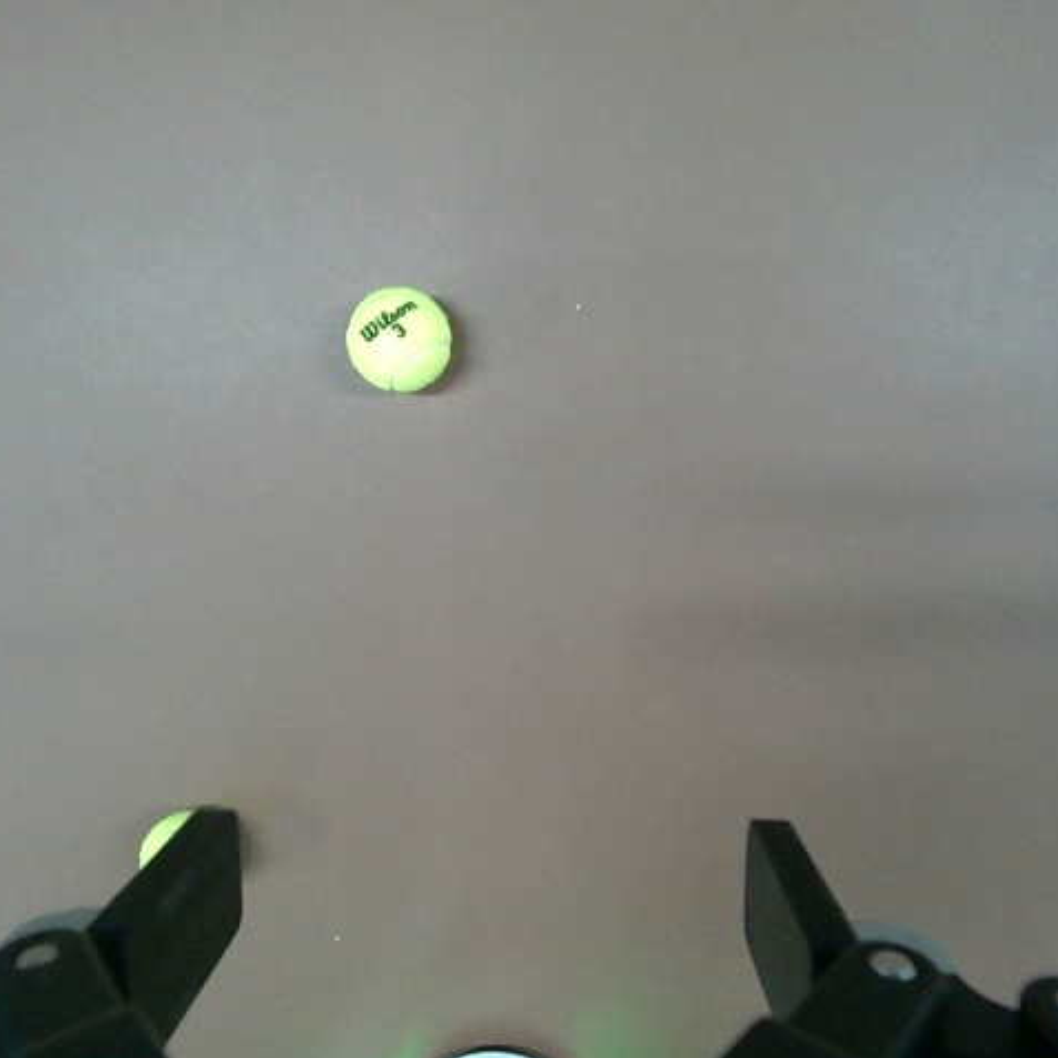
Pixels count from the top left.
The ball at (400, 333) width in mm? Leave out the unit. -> 67
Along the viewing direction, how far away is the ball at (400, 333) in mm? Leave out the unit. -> 541
